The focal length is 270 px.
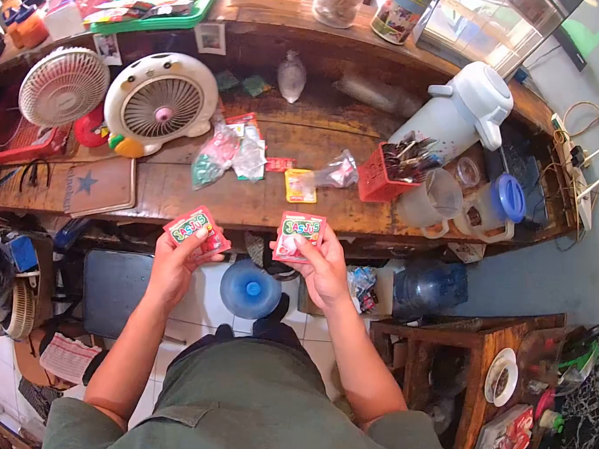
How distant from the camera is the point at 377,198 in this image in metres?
0.667

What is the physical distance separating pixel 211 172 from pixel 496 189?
2.393 feet

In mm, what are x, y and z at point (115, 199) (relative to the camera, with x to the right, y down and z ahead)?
(-436, -59, 535)

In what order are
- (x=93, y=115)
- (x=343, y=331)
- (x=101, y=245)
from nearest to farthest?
(x=343, y=331)
(x=93, y=115)
(x=101, y=245)

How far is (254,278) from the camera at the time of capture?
3.971 ft

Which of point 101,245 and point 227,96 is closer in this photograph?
point 227,96

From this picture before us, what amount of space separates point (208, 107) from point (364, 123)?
18.37 inches

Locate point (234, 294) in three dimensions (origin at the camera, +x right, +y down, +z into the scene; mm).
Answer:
(-287, 315, 1167)

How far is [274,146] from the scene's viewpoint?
67.8 cm

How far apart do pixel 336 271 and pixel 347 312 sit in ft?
0.216

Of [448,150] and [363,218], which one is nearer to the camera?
[448,150]

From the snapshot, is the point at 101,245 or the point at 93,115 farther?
the point at 101,245

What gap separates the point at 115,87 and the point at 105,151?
0.849 feet

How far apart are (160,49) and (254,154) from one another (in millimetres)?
362

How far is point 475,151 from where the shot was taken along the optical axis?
0.859 m

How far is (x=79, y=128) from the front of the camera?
21.36 inches

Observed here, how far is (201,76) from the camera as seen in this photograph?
48.4 centimetres

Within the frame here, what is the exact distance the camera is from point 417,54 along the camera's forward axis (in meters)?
0.479

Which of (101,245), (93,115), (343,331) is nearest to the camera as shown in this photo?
(343,331)

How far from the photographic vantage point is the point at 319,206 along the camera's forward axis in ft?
2.215

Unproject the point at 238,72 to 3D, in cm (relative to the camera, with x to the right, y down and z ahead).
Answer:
(-17.1, -45.0, 69.1)

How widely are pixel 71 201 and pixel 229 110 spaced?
0.499 metres

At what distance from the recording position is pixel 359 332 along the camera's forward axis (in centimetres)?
38.6
